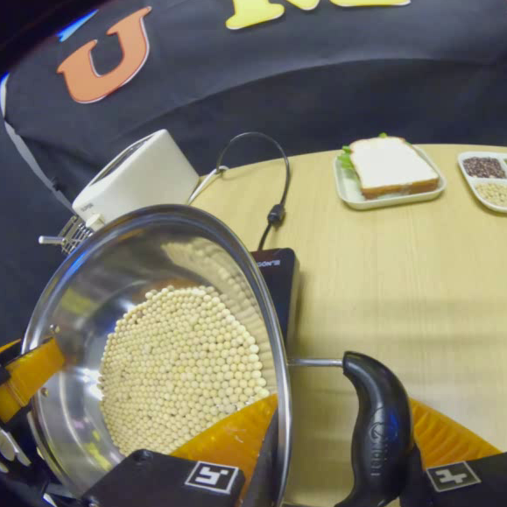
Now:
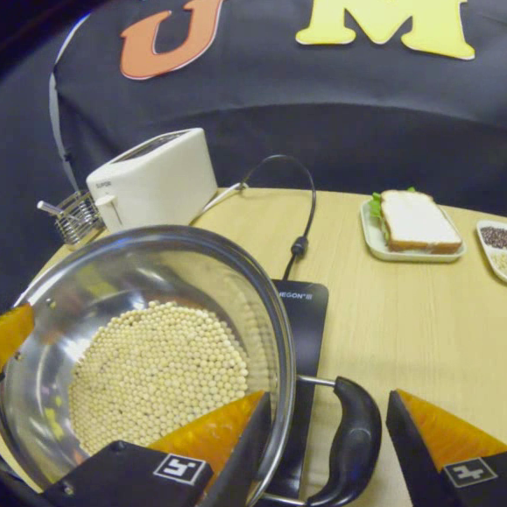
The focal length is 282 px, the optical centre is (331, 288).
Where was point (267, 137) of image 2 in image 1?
[233, 119]
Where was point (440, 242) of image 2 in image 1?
[414, 182]
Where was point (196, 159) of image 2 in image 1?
[169, 158]
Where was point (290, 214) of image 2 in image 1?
[268, 185]
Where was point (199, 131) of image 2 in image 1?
[163, 133]
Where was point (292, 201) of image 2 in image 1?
[269, 173]
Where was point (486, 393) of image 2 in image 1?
[482, 334]
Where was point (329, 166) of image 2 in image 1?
[301, 131]
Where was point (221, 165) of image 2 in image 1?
[197, 155]
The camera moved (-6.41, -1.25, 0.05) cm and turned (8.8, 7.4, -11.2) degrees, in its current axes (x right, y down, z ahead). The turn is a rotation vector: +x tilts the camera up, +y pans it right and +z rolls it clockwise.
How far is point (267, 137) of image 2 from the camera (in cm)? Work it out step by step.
Match in image 1: (233, 119)
Lens distortion: too large to triangulate
Estimated depth ≈ 53.3 cm
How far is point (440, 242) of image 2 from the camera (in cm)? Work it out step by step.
Match in image 1: (414, 182)
Lens distortion: too large to triangulate
Estimated depth ≈ 36.6 cm
